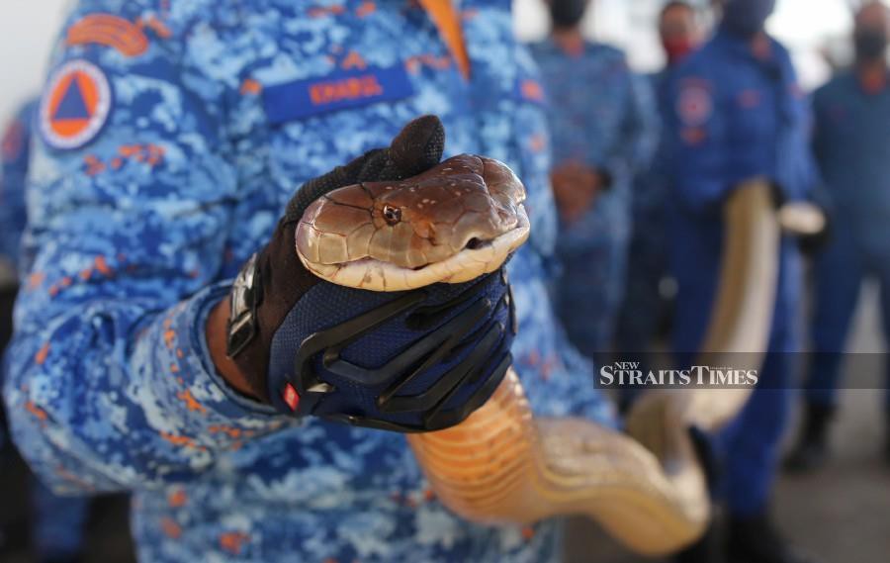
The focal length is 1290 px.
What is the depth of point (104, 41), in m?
0.841
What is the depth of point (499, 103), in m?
0.992
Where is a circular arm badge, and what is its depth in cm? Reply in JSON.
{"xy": [74, 105], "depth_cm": 83.4}
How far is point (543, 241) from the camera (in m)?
1.051
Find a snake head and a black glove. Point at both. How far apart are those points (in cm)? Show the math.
Snake head: at (416, 228), depth: about 63.3 cm
Black glove: at (368, 327), depth: about 66.7 cm
Gap in the image plane: about 5.6 cm
Depth gap = 66.7 - 63.3 = 3.4 cm
Straight-line distance = sqrt(gap in the image plane^2 + depth gap^2) = sqrt(5.6^2 + 3.4^2) = 6.6 cm
